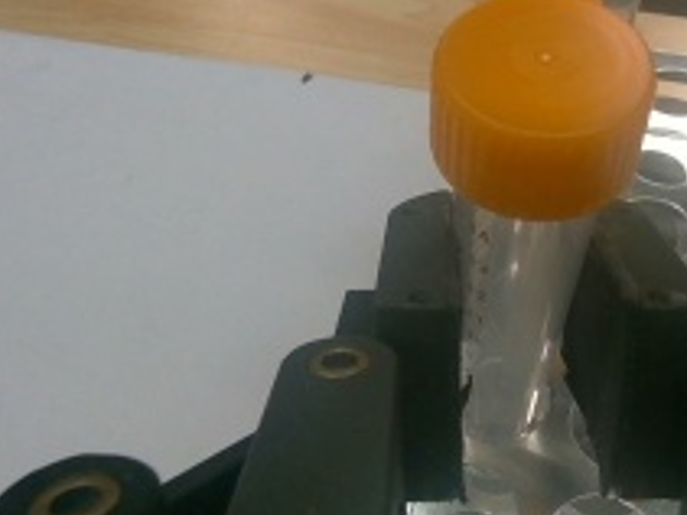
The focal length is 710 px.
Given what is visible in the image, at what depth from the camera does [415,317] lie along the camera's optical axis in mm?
73

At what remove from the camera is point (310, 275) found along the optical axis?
0.247 metres

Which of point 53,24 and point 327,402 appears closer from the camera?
point 327,402

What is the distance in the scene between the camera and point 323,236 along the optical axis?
256 millimetres

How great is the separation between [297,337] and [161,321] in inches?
1.86

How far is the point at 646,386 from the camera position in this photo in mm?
71

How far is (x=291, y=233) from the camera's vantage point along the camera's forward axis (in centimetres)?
26.0

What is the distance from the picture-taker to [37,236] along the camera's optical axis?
27.9 cm

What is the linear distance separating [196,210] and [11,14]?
0.212 metres

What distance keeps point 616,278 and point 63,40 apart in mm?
336

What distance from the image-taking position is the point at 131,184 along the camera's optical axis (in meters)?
0.288

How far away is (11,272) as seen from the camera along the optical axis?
0.271 meters

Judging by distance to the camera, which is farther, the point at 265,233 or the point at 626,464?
the point at 265,233

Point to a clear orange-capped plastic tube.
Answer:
[529,220]

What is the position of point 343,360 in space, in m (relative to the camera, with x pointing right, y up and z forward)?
(0.000, -0.010, 0.073)

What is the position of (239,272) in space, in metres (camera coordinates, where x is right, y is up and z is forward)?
(-0.035, -0.005, 0.254)

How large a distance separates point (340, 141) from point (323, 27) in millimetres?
107

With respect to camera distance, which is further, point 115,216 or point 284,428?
point 115,216
